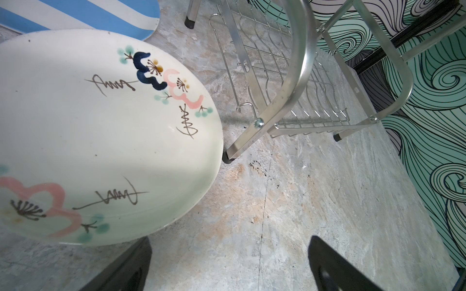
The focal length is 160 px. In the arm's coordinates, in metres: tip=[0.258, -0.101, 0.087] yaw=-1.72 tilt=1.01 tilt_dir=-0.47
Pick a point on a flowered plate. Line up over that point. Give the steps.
Flowered plate: pixel (101, 138)
Where the gripper would land: (189, 242)
Offset right in the picture ~ -0.093 m
Offset up in the picture ~ 0.080 m
Picture right, in the arm's axes = (cos(yaw), sin(yaw)) = (cos(-1.72), sin(-1.72)) = (-0.149, -0.989)
Picture up, in the arm's axes = (-sin(yaw), cos(yaw)) = (0.989, -0.149)
Move = offset right * picture right + offset up * picture up = -0.093 * (-0.149, -0.989) + 0.080 * (0.989, -0.149) = (0.093, 0.080) m
Target = tip + move = (0.258, -0.101) + (0.093, 0.080) = (0.351, -0.021) m
Distance to move = sqrt(0.093**2 + 0.080**2) = 0.123 m
Lined up already (within 0.02 m)? 0.123 >= 0.02, so no
